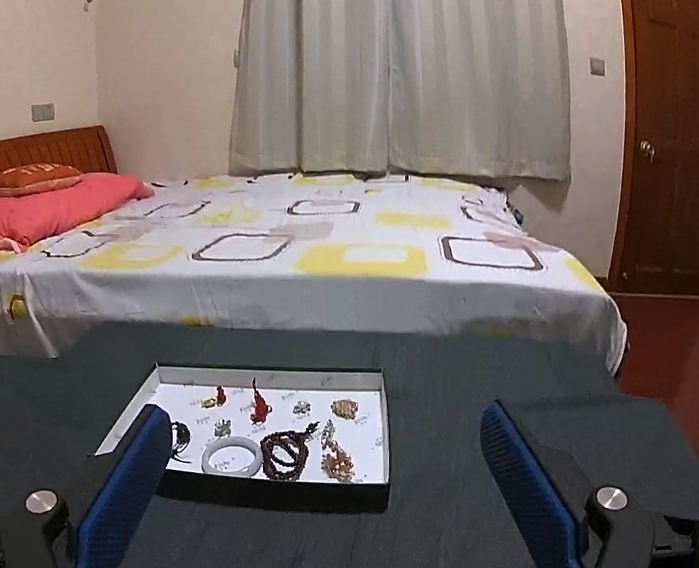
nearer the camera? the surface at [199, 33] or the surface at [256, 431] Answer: The surface at [256, 431].
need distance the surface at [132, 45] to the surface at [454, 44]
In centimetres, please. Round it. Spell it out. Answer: One hundred seventy-four centimetres.
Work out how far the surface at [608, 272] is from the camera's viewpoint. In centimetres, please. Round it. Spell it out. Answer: Two hundred nineteen centimetres.
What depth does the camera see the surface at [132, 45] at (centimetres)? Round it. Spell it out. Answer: Two hundred three centimetres.
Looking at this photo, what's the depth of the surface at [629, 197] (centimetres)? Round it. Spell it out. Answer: Two hundred one centimetres.
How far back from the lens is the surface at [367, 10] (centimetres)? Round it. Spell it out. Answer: One hundred eighty centimetres.
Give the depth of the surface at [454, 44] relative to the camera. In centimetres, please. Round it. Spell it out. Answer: One hundred eighty-one centimetres.
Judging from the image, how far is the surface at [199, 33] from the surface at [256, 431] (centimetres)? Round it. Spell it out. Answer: Two hundred twenty-three centimetres.
